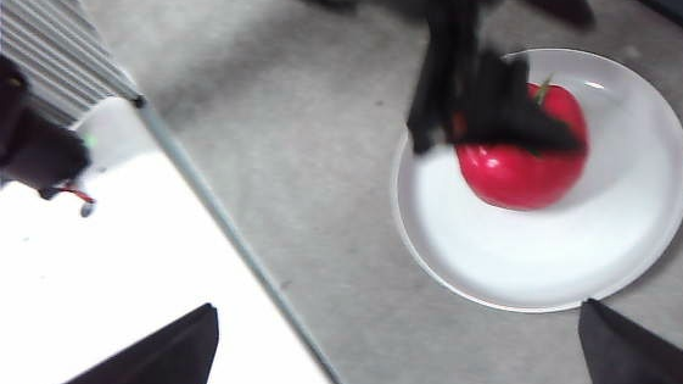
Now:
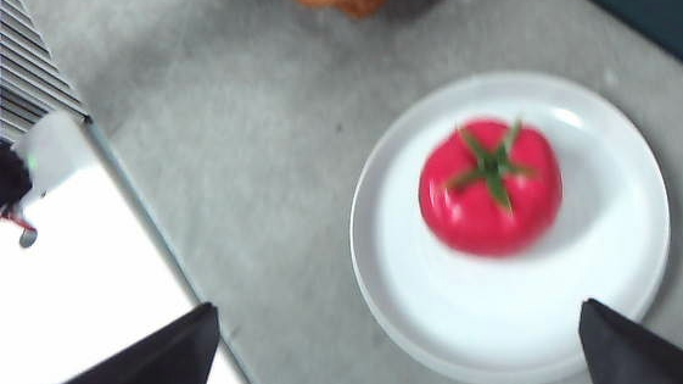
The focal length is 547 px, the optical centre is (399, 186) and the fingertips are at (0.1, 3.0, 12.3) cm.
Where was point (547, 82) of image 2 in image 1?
[575, 55]
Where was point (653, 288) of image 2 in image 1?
[674, 228]
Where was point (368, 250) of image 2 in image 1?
[409, 208]
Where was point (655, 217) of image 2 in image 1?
[675, 169]
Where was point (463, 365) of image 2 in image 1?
[498, 303]
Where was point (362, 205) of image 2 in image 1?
[403, 168]
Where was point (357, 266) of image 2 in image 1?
[400, 221]
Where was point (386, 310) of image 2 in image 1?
[427, 258]
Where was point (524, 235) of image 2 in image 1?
[554, 190]
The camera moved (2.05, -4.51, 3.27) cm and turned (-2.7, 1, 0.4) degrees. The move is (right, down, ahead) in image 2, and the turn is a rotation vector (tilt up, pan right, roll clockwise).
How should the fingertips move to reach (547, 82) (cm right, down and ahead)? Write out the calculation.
In image 1: (575, 55)
Lens distortion: small
Corrected for the turn = (575, 55) rotated by (2.7, -1, -0.4) degrees = (566, 27)
Shift in y = 27 - 82 = -55 px
Pixels from centre = 27 - 186 = -159 px
Depth = (focal length * move down - pixels from centre * move ahead) / shift = (547 * (-4.51) - (-159) * 3.27) / (-55) = (-2466.97 - (-519.93)) / (-55) = -1947.04 / (-55) = 35.4 cm
Right of the camera = (x - centre x) * depth / focal length = (547 - 399) * 35.4 / 547 = 9.6 cm
Down from the camera = (y - centre y) * depth / focal length = (82 - 186) * 35.4 / 547 = -6.7 cm
Offset = (right, down, depth) - fingertips = (9.6, -6.7, 35.4) - (0.1, 3.0, 12.3) = (9.5, -9.7, 23.1) cm
Would the fingertips close on that exact spot? no
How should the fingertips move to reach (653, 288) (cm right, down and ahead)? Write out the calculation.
In image 1: (674, 228)
Lens distortion: small
Corrected for the turn = (674, 228) rotated by (2.7, -1, -0.4) degrees = (662, 200)
Shift in y = 200 - 288 = -88 px
Pixels from centre = 200 - 186 = 14 px
Depth = (focal length * move down - pixels from centre * move ahead) / shift = (547 * (-4.51) - 14 * 3.27) / (-88) = (-2466.97 - 45.78) / (-88) = -2512.75 / (-88) = 28.6 cm
Right of the camera = (x - centre x) * depth / focal length = (653 - 399) * 28.6 / 547 = 13.3 cm
Down from the camera = (y - centre y) * depth / focal length = (288 - 186) * 28.6 / 547 = 5.3 cm
Offset = (right, down, depth) - fingertips = (13.3, 5.3, 28.6) - (0.1, 3.0, 12.3) = (13.2, 2.3, 16.3) cm
Would the fingertips close on that exact spot? no
